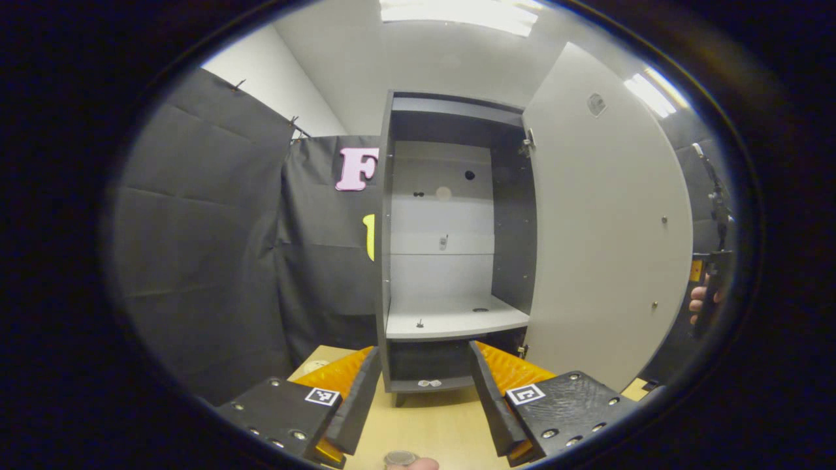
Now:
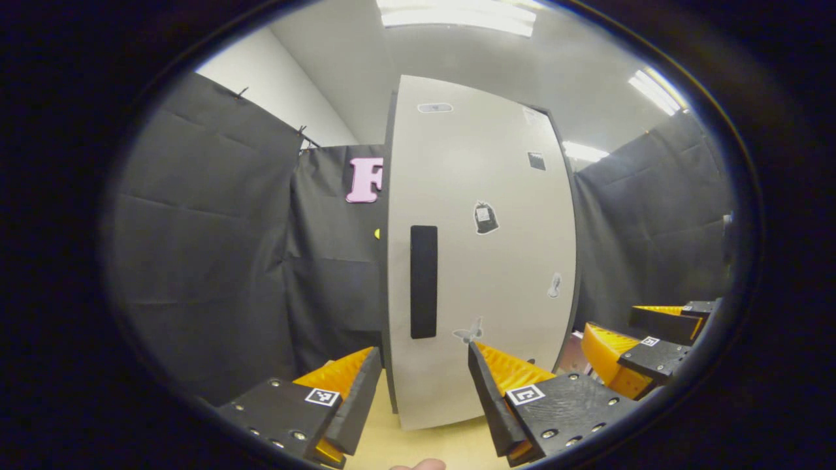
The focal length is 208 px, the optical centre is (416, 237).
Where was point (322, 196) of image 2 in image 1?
[312, 184]
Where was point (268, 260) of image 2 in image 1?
[260, 247]
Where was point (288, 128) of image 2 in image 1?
[281, 118]
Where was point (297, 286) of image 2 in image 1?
[288, 272]
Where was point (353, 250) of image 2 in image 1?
[342, 236]
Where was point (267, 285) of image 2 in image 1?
[259, 271]
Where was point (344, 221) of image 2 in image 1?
[333, 208]
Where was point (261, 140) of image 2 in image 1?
[257, 128]
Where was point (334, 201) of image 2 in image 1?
[324, 189]
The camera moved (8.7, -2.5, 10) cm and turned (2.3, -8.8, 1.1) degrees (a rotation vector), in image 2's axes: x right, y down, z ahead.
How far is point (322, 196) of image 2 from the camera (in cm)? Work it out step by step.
Same point in image 1: (312, 184)
Lens distortion: too large to triangulate
Estimated depth ~ 105.8 cm
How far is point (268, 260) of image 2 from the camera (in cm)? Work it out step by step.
Same point in image 1: (260, 247)
Lens distortion: too large to triangulate
Estimated depth ~ 82.8 cm
